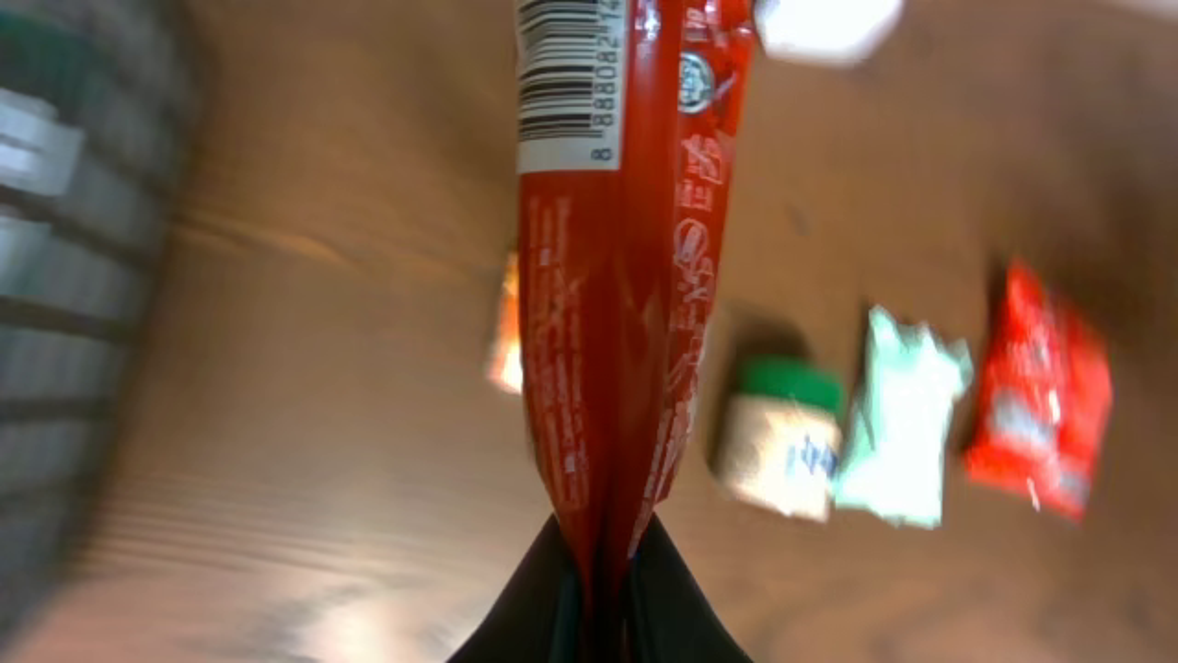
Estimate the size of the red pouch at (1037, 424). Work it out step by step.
Real size ≈ 14.4 cm
Edge pixels: (1021, 492), (1067, 308)
Apparent size = √((1067 − 1021)² + (492 − 308)²) = 190 px
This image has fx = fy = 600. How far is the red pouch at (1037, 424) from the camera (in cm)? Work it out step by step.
Distance from the camera = focal length × real size / apparent size = 600 × 14.4 / 190 = 45.5 cm
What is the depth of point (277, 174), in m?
0.357
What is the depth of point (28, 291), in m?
0.222
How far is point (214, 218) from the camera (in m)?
0.346
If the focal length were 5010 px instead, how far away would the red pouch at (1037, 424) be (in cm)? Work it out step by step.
Distance from the camera = focal length × real size / apparent size = 5010 × 14.4 / 190 = 379.7 cm
